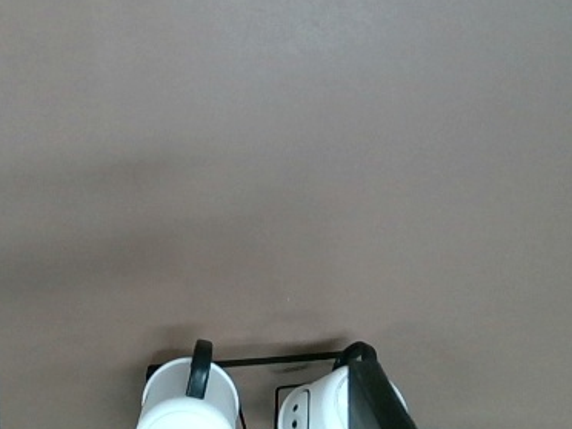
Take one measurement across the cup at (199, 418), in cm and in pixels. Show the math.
Real size ≈ 8.2 cm
Endpoints: (139, 416), (236, 420)
Size in the image = sqrt((236 - 139)^2 + (420 - 416)^2) = 97 px
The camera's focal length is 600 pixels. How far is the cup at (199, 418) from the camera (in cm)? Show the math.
Distance from the camera = focal length * real size / size in the image = 600 * 8.2 / 97 = 50.7 cm
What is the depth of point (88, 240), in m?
0.616
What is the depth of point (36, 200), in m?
0.611
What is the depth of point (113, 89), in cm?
59.6
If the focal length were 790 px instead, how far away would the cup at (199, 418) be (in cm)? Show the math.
Distance from the camera = focal length * real size / size in the image = 790 * 8.2 / 97 = 66.8 cm
